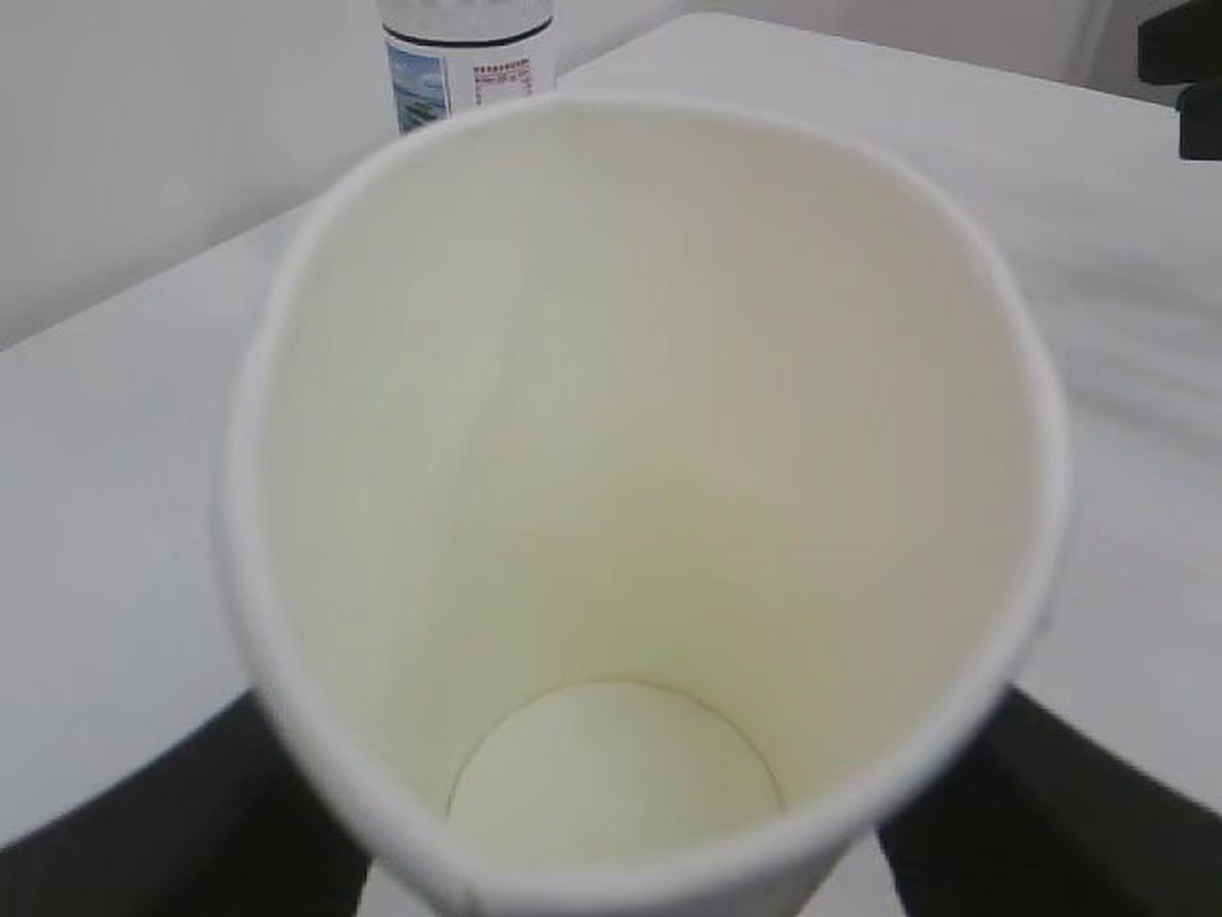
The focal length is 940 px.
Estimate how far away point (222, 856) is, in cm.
7.0
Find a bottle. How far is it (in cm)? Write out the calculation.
Location: (464, 56)
Edge pixels: (391, 66), (555, 59)
Size in pixels = sqrt((555 - 391)**2 + (66 - 59)**2) = 164 px
True size ~ 6.4 cm
Distance = focal length * true size / size in pixels = 940 * 6.4 / 164 = 36.7 cm
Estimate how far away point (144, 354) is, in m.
0.425
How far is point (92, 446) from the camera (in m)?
0.376
